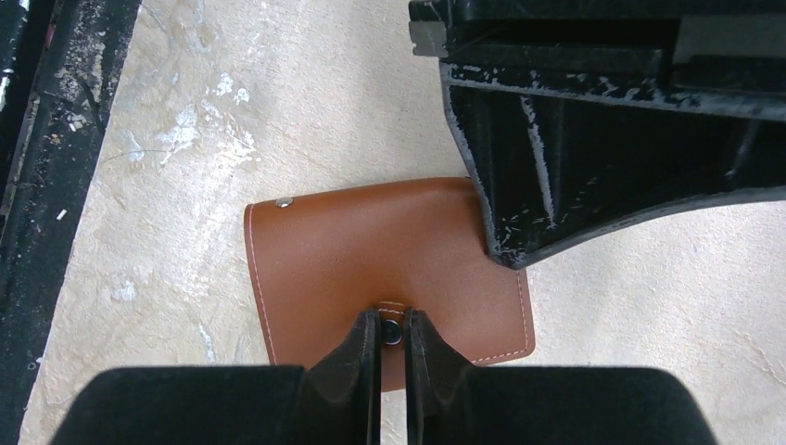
Operator: Seen in this image, does the gripper lie right or left of the bare silver stud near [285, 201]?
Robot: right
Operator: Is it more than 4 centimetres in a straight line from the gripper's fingertips to the brown leather card holder near [374, 246]? Yes or no?
Robot: no
